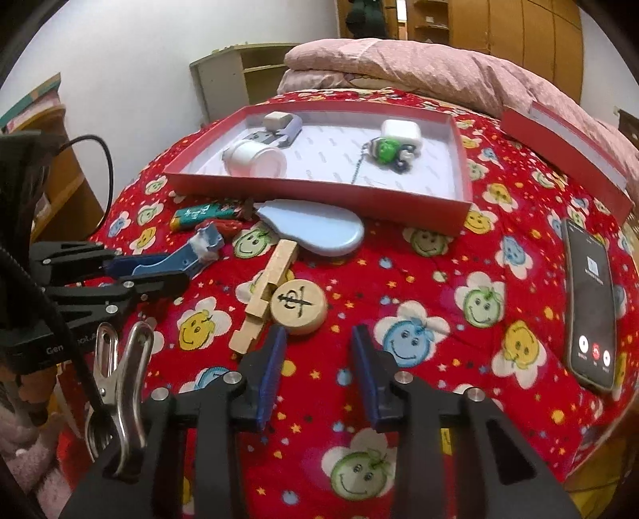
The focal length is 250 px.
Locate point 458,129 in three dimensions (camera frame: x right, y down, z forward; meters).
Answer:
(0.137, -0.137, 0.187)

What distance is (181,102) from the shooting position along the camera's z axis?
1.067 meters

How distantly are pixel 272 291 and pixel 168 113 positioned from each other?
154.0 centimetres

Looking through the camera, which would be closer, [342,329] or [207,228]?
[342,329]

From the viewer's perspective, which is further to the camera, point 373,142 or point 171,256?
point 373,142

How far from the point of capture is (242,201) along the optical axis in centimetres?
19.1

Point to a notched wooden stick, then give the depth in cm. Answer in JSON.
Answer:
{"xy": [266, 296], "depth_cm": 13.8}

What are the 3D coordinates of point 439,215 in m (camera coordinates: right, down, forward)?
(0.077, -0.034, 0.143)

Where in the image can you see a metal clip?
(136, 362)

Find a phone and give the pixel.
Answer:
(591, 304)

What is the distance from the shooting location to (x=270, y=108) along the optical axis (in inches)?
11.18

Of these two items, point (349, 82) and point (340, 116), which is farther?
point (349, 82)

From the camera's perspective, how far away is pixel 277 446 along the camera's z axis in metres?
0.095

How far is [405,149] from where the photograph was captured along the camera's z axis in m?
0.195

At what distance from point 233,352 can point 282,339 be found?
4.1 centimetres

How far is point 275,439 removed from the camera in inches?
3.83

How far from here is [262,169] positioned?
0.182 metres

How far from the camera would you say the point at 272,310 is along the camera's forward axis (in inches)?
5.08

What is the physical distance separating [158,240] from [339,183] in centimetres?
17.3

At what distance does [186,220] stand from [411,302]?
0.188 m
